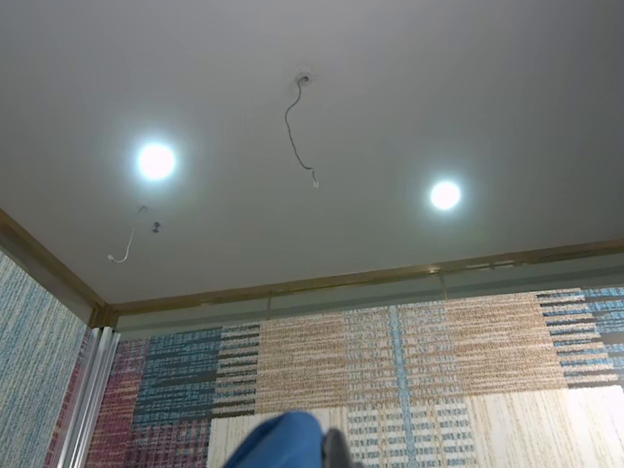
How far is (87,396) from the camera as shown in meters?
0.72

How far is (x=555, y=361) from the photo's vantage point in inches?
24.12

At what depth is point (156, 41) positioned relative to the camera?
156.2cm

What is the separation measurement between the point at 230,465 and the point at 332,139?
189.5 centimetres

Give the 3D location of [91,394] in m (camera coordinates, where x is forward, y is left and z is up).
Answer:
(0.723, 0.346, -0.233)

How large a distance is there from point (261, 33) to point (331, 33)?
249 millimetres

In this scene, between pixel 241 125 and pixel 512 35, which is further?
pixel 241 125

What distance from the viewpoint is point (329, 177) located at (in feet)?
6.89

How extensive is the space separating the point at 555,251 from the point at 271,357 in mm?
2413

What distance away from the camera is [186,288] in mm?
2868

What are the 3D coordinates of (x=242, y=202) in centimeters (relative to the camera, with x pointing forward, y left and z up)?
(223.8, 35.0, 16.1)

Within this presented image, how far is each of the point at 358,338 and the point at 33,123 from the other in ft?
5.87

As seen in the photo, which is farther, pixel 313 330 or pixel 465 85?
pixel 465 85

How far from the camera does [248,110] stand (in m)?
1.80

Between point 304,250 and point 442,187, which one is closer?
point 442,187

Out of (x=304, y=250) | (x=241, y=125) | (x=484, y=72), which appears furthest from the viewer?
(x=304, y=250)

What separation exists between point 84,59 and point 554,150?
2.00m

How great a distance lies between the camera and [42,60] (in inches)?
63.84

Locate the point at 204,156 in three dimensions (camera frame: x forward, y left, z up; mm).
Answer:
(1993, 488, 335)

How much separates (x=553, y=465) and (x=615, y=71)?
1.66m

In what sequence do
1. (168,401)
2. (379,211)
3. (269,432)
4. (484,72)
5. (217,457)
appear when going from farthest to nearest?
(379,211)
(484,72)
(168,401)
(217,457)
(269,432)

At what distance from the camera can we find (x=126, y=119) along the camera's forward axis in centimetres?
183.2

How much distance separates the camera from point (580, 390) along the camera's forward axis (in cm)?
58.8
